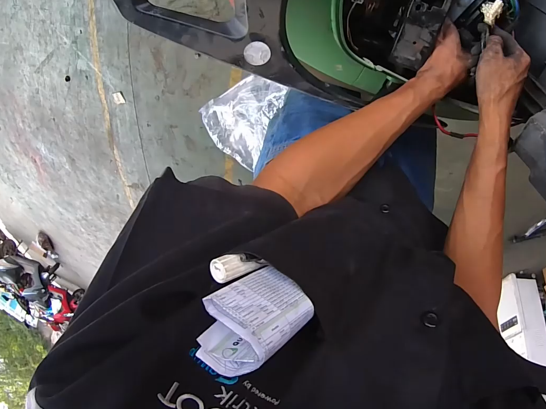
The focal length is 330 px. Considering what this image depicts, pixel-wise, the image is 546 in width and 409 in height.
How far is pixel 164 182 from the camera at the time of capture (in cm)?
27.7

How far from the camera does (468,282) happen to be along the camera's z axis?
313 mm

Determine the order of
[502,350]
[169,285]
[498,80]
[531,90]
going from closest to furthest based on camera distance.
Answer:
1. [169,285]
2. [502,350]
3. [498,80]
4. [531,90]

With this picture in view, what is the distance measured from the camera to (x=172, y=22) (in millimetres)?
315

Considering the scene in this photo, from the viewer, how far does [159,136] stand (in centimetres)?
174.1

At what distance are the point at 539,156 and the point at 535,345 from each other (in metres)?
2.710

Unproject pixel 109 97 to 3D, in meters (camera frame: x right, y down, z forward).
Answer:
(-0.932, -0.539, 1.558)

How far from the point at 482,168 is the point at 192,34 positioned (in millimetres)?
372

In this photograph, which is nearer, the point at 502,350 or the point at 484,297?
the point at 502,350

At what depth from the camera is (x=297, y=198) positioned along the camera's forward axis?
0.995 ft

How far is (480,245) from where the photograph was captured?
1.020 feet

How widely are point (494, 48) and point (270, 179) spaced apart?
11.95 inches

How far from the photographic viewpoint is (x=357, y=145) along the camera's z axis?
327 millimetres

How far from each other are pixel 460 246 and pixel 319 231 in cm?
20.7

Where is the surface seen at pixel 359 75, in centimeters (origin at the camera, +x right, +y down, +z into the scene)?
(12.1, -19.2, 44.1)

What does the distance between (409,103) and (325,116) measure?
0.474 ft

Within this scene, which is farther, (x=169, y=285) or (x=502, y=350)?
(x=502, y=350)

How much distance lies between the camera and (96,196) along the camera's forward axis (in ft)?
8.053

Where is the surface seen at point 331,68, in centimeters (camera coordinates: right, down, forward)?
(8.0, -20.2, 44.8)

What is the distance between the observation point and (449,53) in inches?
14.07

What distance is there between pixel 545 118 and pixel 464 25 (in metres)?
0.190

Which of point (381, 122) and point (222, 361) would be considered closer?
point (222, 361)

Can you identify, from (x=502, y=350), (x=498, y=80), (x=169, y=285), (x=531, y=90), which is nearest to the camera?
(x=169, y=285)
